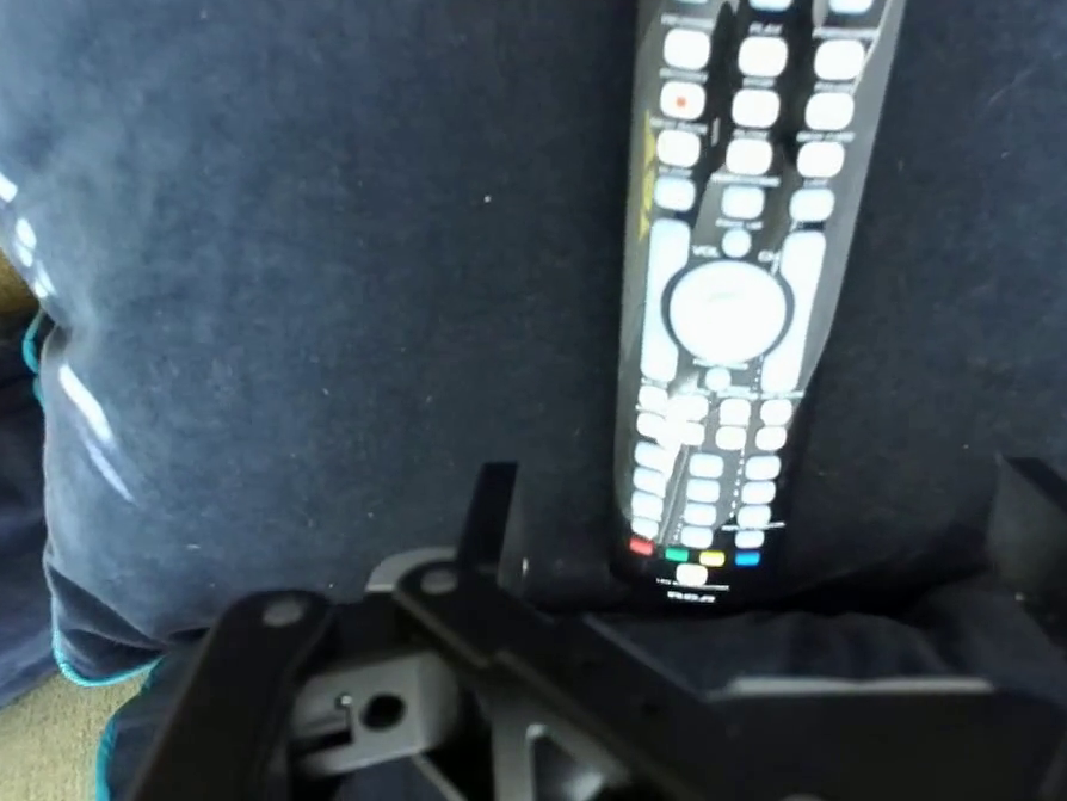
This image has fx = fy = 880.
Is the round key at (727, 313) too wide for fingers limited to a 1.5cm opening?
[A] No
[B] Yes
[B]
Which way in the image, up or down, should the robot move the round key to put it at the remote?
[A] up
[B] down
[A]
